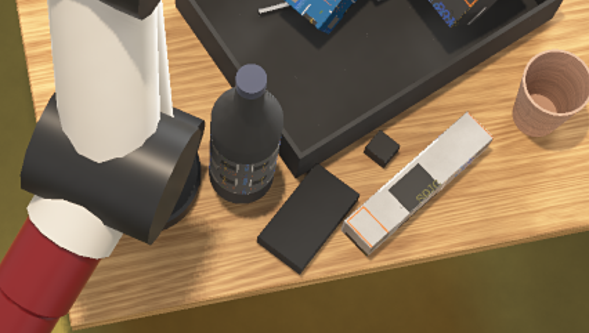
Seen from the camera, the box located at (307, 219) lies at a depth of 1.57 m.
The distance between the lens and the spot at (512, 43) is 1.68 m.
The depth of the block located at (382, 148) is 1.60 m.
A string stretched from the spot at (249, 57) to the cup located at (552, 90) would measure 0.36 m.
